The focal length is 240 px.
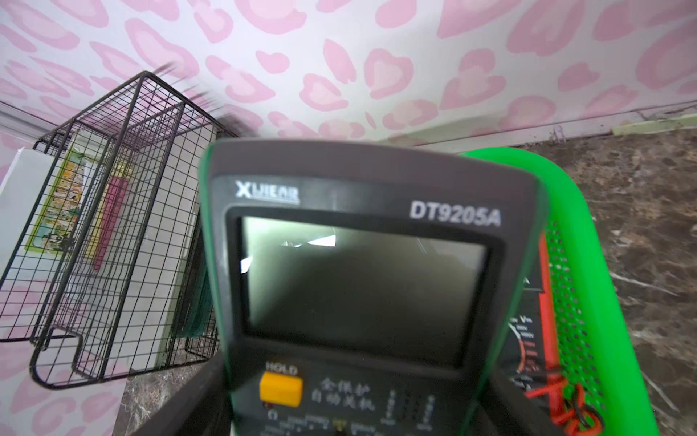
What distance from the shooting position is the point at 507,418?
65mm

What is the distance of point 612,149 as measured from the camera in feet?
0.864

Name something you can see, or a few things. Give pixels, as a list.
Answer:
- green-edged multimeter (362, 283)

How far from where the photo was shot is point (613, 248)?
24.5 cm

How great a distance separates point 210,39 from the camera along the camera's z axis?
265mm

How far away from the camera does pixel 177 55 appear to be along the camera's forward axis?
0.287 m

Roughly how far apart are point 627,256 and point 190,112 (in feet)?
1.741

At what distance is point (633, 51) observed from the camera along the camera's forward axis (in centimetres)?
22.1

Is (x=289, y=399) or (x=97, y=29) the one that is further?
(x=97, y=29)

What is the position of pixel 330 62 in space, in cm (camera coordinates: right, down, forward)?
(-1.7, -16.2, 27.1)

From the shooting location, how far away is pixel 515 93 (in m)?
0.278

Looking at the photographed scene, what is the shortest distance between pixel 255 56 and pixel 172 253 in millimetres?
244

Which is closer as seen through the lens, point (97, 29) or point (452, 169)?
point (452, 169)

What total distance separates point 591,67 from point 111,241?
658 millimetres

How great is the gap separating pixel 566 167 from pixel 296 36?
0.326m

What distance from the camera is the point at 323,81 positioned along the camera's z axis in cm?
29.6

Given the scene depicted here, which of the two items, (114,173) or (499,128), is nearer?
(499,128)

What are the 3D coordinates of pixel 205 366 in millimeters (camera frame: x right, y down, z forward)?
(-46, 45, 81)
